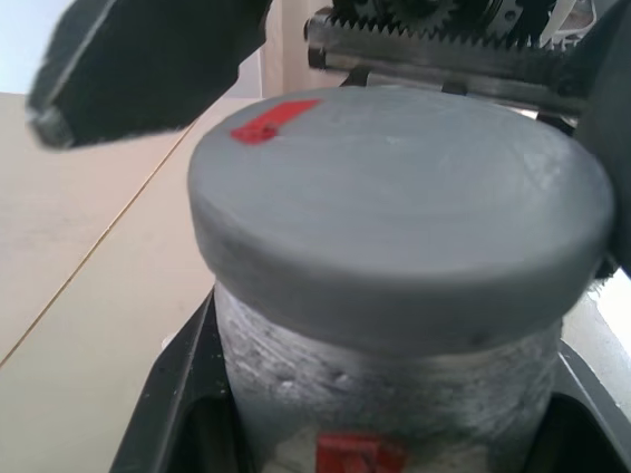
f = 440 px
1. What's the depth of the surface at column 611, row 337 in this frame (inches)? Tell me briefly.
The camera is 11.1 inches from the surface at column 611, row 337.
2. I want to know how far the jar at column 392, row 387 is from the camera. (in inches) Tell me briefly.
Maybe 2.2 inches.
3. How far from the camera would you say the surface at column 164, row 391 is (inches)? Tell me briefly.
Estimated at 2.4 inches.
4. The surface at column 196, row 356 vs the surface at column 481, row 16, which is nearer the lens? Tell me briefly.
Going with the surface at column 196, row 356.
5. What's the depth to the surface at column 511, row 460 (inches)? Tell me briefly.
About 2.4 inches.
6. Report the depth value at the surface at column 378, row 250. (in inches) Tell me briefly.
Around 2.0 inches.
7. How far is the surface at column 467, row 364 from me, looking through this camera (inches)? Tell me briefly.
Depth: 2.2 inches.
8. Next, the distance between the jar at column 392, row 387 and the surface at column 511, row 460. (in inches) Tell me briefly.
I get 0.9 inches.
